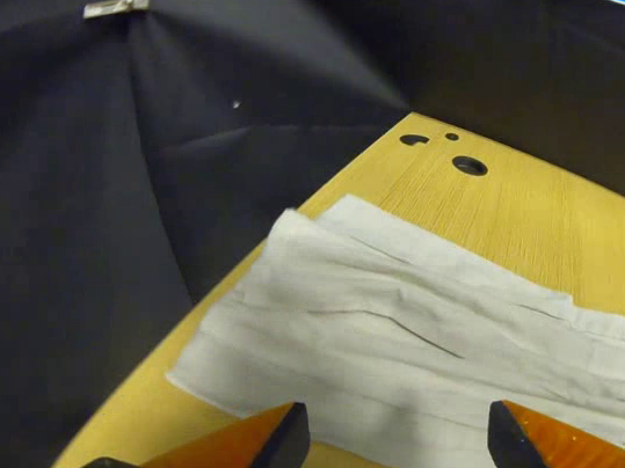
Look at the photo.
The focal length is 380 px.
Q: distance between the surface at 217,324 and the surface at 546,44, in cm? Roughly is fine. ~51cm
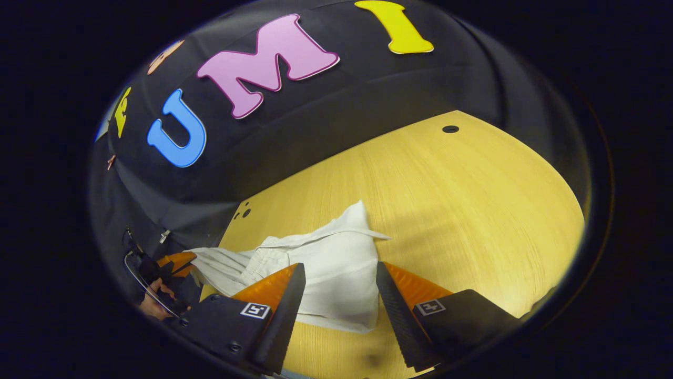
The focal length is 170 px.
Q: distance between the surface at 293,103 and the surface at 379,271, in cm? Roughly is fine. ~54cm
